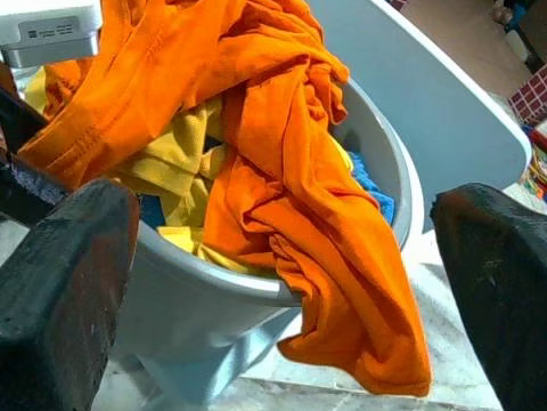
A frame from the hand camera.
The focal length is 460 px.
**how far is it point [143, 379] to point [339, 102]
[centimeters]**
64.5 centimeters.

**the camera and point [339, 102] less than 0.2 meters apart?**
Nope.

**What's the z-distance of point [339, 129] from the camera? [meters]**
0.530 meters.

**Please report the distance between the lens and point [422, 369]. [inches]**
12.0 inches.

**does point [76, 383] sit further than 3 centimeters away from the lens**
Yep.

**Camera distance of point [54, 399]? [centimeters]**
6.4 centimeters.

